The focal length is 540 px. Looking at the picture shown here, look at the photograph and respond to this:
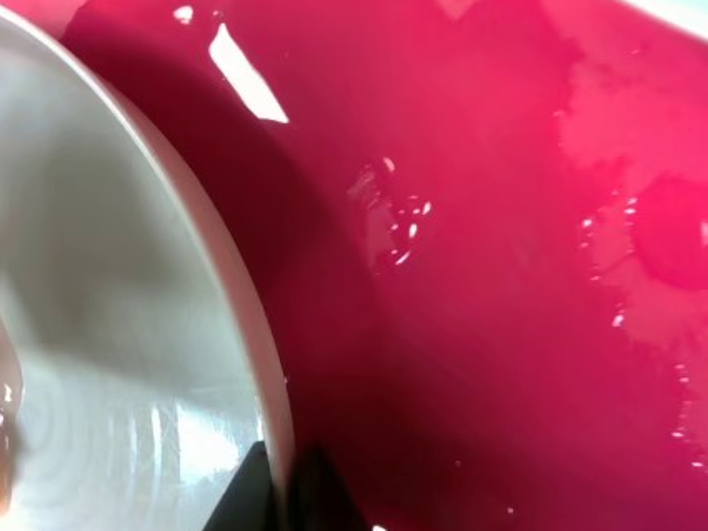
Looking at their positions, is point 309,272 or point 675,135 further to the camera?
point 309,272

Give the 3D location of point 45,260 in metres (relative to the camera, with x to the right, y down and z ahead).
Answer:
(-0.070, -0.001, 0.116)

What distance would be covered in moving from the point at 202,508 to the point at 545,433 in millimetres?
68

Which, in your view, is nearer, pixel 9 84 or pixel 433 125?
pixel 433 125

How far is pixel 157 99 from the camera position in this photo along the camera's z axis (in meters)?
0.10

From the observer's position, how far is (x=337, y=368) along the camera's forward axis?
0.318ft

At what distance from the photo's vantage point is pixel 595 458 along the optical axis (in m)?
0.08

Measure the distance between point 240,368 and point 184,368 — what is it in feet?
0.05

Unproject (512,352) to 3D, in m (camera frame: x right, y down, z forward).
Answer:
(0.024, 0.013, 0.086)

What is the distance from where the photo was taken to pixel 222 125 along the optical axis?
3.91 inches

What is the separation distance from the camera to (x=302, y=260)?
0.317 ft

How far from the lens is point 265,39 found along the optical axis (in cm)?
9.4

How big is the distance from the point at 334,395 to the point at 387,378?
0.036ft

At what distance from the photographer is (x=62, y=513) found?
0.12 meters

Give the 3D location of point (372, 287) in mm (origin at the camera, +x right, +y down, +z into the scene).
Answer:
(3, 4, 92)

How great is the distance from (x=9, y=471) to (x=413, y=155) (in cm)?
13.1

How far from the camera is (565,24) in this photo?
3.05 inches

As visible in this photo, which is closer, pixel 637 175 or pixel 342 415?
pixel 637 175

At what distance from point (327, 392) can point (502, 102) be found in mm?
56

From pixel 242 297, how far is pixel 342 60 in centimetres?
4.4

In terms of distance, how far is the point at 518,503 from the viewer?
8.8cm
